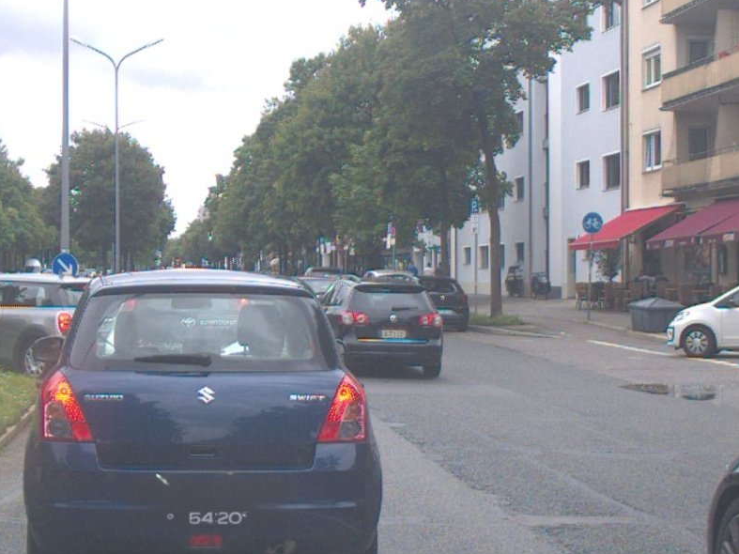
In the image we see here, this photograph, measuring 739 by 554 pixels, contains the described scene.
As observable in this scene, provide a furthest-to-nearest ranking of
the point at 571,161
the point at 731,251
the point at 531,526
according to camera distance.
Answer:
the point at 571,161, the point at 731,251, the point at 531,526

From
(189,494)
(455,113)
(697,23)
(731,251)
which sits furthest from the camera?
(697,23)

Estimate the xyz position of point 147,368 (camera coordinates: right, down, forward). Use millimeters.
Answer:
(-982, 389, 6663)

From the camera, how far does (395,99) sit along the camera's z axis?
4205 cm

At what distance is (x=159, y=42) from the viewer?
62596mm

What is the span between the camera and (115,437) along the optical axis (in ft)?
21.9

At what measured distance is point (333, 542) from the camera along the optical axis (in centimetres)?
673

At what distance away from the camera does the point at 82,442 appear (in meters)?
6.63

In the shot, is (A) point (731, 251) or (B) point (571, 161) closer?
(A) point (731, 251)

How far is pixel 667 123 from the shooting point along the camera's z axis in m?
52.0

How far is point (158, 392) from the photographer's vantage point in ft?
21.9

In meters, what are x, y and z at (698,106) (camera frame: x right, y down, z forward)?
(10.55, -5.25, 50.30)

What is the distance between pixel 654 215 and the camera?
50152 mm

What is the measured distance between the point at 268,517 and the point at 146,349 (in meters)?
1.01

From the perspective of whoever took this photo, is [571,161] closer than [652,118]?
No

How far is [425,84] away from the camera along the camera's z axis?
132ft

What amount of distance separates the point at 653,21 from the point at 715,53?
6918 millimetres

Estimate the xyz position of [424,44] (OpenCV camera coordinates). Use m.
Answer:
(1.50, -6.04, 41.62)

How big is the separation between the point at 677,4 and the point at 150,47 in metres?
22.8

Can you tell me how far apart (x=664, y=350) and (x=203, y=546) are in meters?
25.0

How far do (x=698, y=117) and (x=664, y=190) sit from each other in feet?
8.62

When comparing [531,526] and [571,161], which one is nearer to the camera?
[531,526]

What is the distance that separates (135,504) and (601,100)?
53.9m
